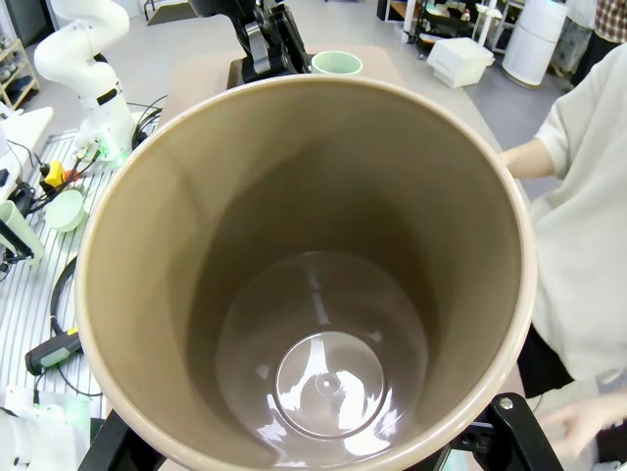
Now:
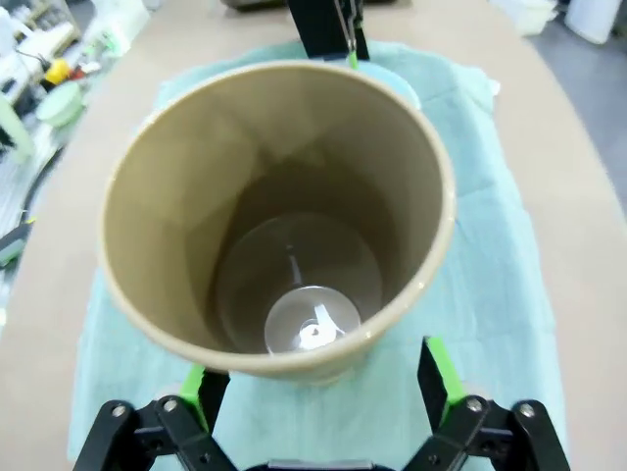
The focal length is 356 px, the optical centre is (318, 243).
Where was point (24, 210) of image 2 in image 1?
[52, 316]
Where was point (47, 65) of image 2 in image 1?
[46, 168]
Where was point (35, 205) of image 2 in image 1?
[64, 311]
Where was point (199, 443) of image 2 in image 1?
on the gripper
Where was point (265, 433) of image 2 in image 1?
out of view
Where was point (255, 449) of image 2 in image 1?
out of view
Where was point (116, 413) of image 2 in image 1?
on the gripper
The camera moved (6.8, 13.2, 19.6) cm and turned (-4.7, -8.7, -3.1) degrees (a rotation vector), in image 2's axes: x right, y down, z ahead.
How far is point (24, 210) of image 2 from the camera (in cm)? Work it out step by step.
In image 1: (52, 316)
Lens distortion: too large to triangulate
Depth by eye: about 49.6 cm
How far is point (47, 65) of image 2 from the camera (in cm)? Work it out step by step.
In image 1: (46, 168)
Lens distortion: too large to triangulate
Depth by eye: about 59.9 cm
